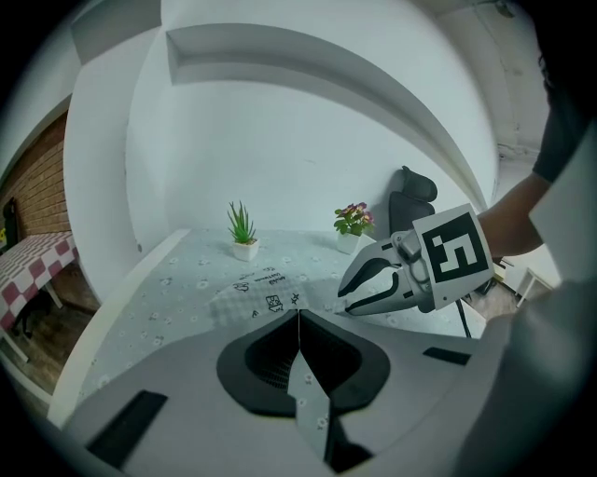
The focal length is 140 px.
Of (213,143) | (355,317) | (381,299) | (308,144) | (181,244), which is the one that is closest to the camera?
(381,299)

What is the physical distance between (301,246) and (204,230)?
354mm

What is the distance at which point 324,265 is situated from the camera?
1.144ft

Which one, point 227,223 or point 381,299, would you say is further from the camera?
point 227,223

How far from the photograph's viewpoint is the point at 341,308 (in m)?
0.223

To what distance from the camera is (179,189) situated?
1.368 feet

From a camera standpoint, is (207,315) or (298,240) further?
(298,240)

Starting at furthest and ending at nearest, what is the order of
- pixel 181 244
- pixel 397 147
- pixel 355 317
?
pixel 397 147 > pixel 181 244 > pixel 355 317

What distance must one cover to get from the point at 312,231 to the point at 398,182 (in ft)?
2.055

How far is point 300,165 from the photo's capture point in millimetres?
522

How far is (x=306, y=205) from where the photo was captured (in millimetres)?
594

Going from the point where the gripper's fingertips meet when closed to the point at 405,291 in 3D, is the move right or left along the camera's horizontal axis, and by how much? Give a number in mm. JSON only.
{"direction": "right", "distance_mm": 124}

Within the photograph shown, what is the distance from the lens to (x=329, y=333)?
7.1 cm

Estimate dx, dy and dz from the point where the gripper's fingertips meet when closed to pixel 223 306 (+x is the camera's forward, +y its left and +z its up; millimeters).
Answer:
(4, 77, -8)

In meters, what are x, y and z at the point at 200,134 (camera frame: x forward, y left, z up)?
(0.367, 0.347, 0.372)

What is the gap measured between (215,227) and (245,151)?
0.313m

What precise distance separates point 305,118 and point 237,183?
1.211 feet

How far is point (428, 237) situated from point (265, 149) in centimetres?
54.3

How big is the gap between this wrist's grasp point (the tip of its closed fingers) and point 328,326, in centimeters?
3.4

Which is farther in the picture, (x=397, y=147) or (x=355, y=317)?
(x=397, y=147)

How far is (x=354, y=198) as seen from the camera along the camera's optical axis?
2.139 ft

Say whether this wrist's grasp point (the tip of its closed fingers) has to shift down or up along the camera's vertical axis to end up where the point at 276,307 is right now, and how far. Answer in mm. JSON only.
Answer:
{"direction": "down", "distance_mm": 29}

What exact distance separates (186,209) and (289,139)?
47.9cm

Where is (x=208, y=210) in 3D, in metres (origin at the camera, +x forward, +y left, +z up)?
(0.481, 0.345, 0.114)

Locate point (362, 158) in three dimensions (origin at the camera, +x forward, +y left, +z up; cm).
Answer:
(58.1, -30.4, 38.5)

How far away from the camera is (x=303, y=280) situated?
0.930 ft

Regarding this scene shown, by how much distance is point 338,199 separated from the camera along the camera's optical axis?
2.065 ft
